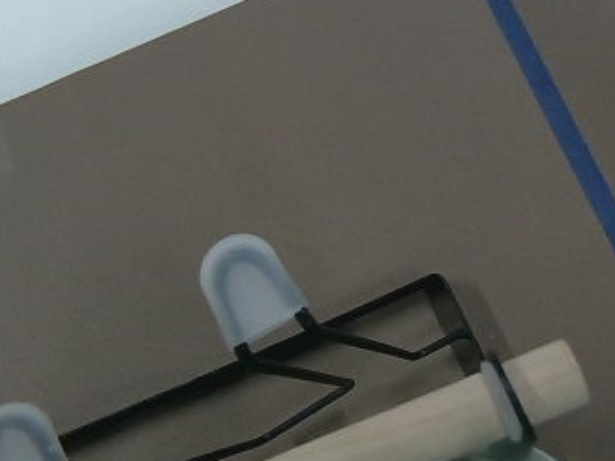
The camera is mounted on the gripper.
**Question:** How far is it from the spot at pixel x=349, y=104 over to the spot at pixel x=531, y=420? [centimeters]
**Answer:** around 22.5 centimeters

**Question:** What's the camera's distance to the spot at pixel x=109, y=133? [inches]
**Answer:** around 16.0 inches

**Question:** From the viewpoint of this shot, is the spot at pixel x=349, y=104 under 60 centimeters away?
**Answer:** yes

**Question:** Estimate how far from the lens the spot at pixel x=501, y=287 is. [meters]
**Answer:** around 0.351 meters

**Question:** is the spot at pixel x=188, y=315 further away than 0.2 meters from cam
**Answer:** yes

